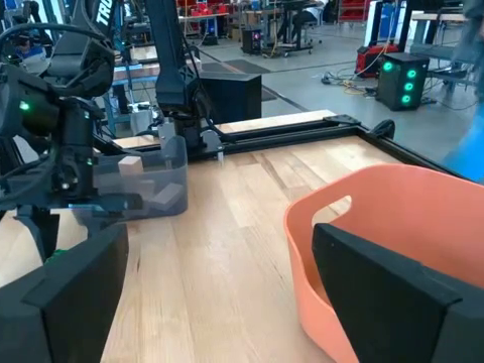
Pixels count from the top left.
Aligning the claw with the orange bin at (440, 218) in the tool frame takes 9.2 inches to the right and 3.7 inches down.
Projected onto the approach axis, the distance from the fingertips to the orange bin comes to 7.6 inches.
